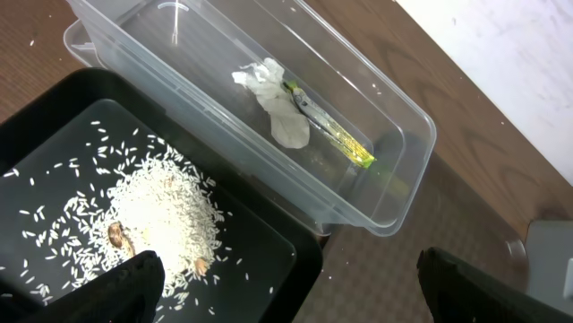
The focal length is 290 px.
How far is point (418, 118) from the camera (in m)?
0.283
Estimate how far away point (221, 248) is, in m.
0.281
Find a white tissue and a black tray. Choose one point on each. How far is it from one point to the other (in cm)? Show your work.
White tissue: at (261, 80), depth ≈ 29.9 cm
Black tray: at (47, 134), depth ≈ 24.5 cm
Difference across the image ≈ 18.8 cm
Depth difference = 29.9 - 24.5 = 5.4 cm
Straight-line distance = √(difference across the image² + depth difference²) = √(18.8² + 5.4²) = 19.6 cm
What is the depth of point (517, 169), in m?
0.493
